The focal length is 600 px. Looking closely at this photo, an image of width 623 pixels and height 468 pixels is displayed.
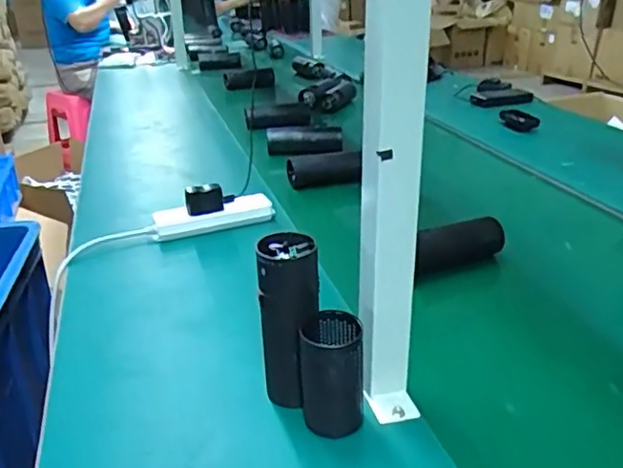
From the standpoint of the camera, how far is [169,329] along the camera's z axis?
2.301 feet

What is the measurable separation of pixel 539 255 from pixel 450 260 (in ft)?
2.059

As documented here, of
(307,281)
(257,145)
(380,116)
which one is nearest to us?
(380,116)

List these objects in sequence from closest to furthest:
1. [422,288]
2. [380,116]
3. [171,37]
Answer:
[380,116], [422,288], [171,37]

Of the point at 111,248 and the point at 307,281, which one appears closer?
the point at 307,281

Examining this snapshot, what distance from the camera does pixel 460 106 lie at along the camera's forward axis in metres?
1.605

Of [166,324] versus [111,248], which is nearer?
[166,324]

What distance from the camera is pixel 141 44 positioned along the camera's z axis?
2647 mm

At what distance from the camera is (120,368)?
25.33 inches

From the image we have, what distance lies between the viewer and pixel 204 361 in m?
0.645

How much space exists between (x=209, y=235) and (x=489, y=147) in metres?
0.816

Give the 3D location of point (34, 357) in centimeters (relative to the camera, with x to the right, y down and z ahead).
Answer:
(-40.9, 18.3, 87.3)

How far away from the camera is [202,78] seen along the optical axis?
2.261 meters

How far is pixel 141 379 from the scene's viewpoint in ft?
2.066

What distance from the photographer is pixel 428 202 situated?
61.00 inches

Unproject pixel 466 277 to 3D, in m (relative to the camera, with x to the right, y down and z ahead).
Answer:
(0.214, 0.060, 0.850)

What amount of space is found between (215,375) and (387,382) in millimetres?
179

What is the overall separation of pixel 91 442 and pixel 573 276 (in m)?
1.013

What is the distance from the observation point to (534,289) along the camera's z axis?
129.8cm

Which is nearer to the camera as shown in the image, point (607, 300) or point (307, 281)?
point (307, 281)

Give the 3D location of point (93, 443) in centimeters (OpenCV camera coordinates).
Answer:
(-20.2, 19.4, 54.9)

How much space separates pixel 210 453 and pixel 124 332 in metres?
0.228

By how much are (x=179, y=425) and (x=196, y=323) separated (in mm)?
162
